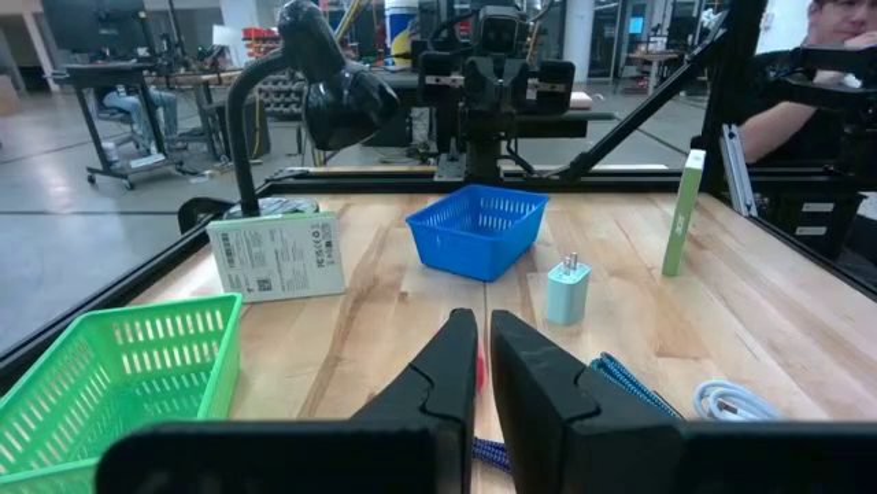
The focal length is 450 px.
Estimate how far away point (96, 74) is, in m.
3.118
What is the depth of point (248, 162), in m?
0.565
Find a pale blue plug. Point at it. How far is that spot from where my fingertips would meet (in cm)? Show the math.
Where the fingertips would meet: at (483, 329), depth: about 11.0 cm
Pale blue plug: at (567, 291), depth: about 38.5 cm
Ahead = object depth - fingertip depth = 38.5 - 11.0 = 27.5 cm
Right of the fingertips: about 9.9 cm
Down from the fingertips: about 1.5 cm
Total distance = sqrt(ahead^2 + right^2 + down^2) = sqrt(27.5^2 + 9.9^2 + 1.5^2) = 29.3 cm
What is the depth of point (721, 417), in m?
0.281
